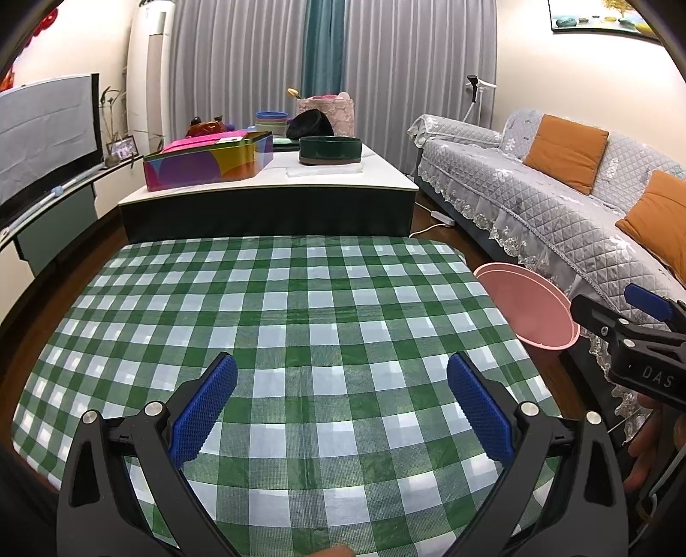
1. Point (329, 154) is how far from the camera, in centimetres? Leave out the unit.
50.8
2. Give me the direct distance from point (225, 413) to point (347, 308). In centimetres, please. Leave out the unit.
18.8
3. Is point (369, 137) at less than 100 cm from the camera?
No
